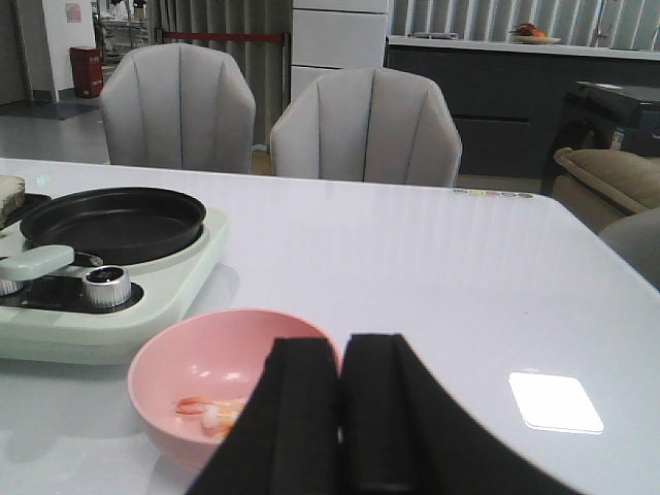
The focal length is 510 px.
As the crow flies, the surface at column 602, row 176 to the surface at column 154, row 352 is 141.7 centimeters.
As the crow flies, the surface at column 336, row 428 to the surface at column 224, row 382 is 30.7 centimeters.
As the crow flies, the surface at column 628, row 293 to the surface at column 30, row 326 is 58.9 centimeters.
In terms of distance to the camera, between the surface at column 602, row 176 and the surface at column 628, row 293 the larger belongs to the surface at column 602, row 176.
